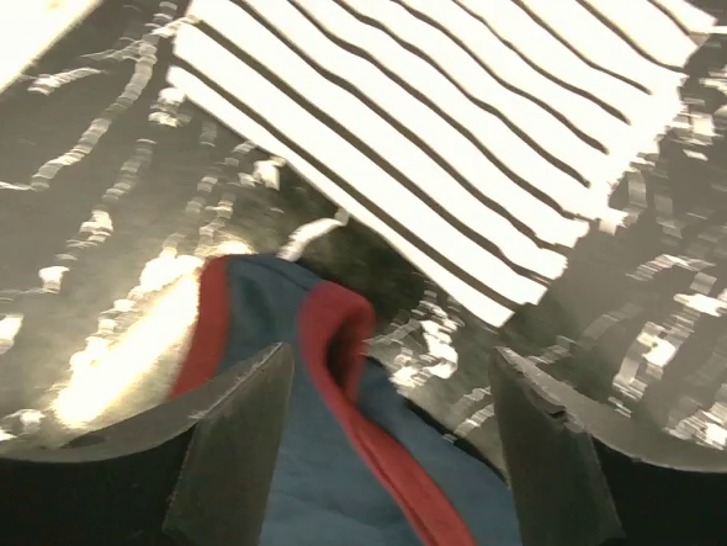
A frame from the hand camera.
Test item: indicate whether the navy fabric seen at (338,535) is located left or right of the gripper.
[A] right
[B] left
B
The cloth seen at (378,505), left or right of the fingertips, and how much, in m?
Left 0.008 meters.
So how far away from us is the navy fabric seen at (338,535) in this picture?
[A] 0.260 meters
[B] 0.071 meters
[C] 0.136 meters
[D] 0.037 meters
A
